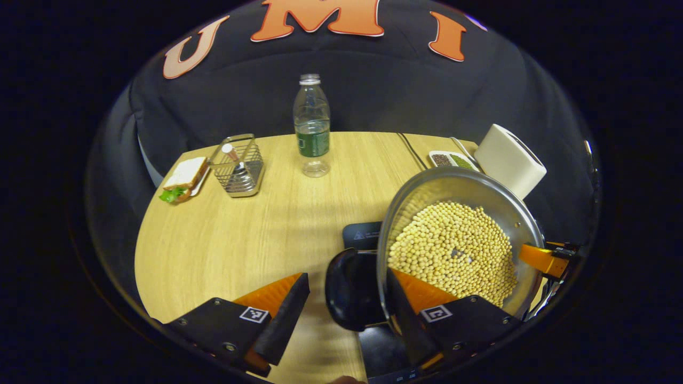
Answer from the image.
Which of these two is further from the camera: the black induction cooktop @ <362, 236>, the spot at <388, 166>?
Answer:
spot at <388, 166>
checking depth order, the green label @ <312, 140> or the spot at <450, 113> nearer the camera?
Answer:
green label @ <312, 140>
Pick the farther one: the spot at <338, 233> or the spot at <320, 102>.
Answer:
spot at <338, 233>
how far between the green label @ <312, 140> and the black induction cooktop @ <362, 236>
I need it in centimeters. No need to be exact.
Answer:
18
The spot at <350, 224> further away than the spot at <283, 318>? (yes/no)
Answer:
Yes.
Give the 3D distance separating the spot at <350, 224> and the spot at <338, 233>. I need it in centimeters. No need to be exact.
Answer:
2
Guess how far the spot at <200, 239> is from the lens. I need it in centimeters. No need to be exact.
Answer:
22
